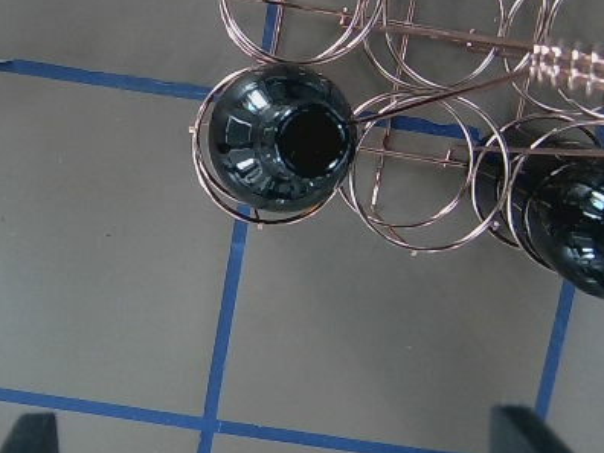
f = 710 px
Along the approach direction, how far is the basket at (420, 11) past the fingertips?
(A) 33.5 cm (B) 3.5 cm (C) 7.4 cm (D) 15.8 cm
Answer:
A
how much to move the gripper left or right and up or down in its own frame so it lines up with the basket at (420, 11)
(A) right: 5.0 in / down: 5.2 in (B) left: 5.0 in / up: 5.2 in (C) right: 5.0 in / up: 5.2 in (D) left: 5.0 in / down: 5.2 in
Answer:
C
